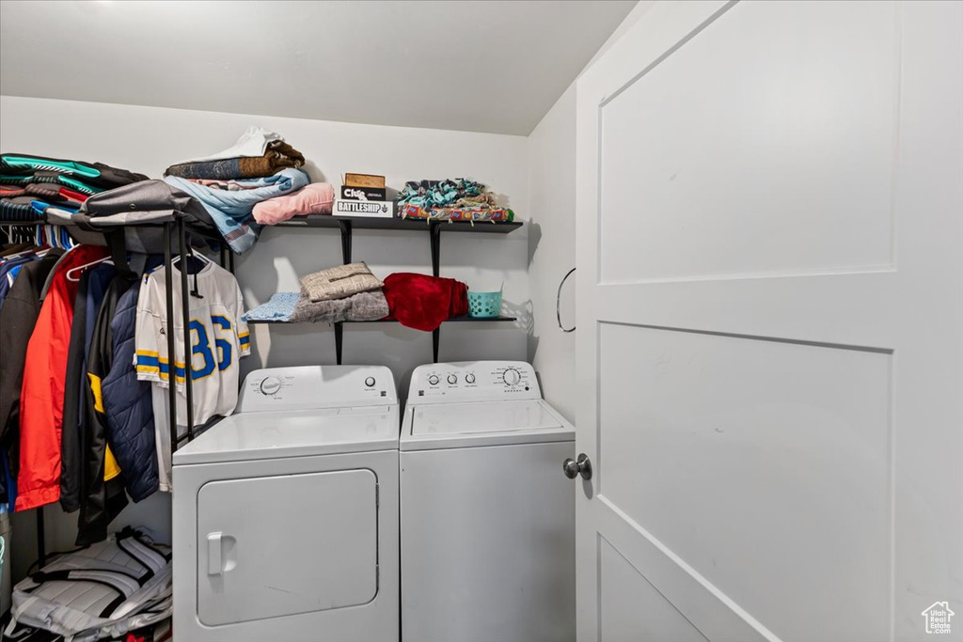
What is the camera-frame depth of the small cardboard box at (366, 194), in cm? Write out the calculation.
Edge pixels: (340, 192), (386, 195)
Physical span parallel to the image plane ≈ 21.6 cm
Apparent span = sqrt((386 - 340)^2 + (195 - 192)^2) = 46 px
Focal length ≈ 370 px
Distance = focal length * physical span / apparent span = 370 * 21.6 / 46 = 173.7 cm
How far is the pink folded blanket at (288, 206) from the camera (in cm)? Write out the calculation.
Edge pixels: (252, 212), (334, 196)
Physical span parallel to the image plane ≈ 37.5 cm
Apparent span = sqrt((334 - 252)^2 + (212 - 196)^2) = 84 px
Distance = focal length * physical span / apparent span = 370 * 37.5 / 84 = 165.2 cm
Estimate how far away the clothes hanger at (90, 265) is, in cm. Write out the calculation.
Edge pixels: (65, 279), (110, 256)
Physical span parallel to the image plane ≈ 19.2 cm
Apparent span = sqrt((110 - 65)^2 + (279 - 256)^2) = 51 px
Distance = focal length * physical span / apparent span = 370 * 19.2 / 51 = 139.3 cm
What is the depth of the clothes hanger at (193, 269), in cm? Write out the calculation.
Edge pixels: (178, 254), (203, 297)
Physical span parallel to the image plane ≈ 21.3 cm
Apparent span = sqrt((203 - 178)^2 + (297 - 254)^2) = 50 px
Distance = focal length * physical span / apparent span = 370 * 21.3 / 50 = 157.6 cm
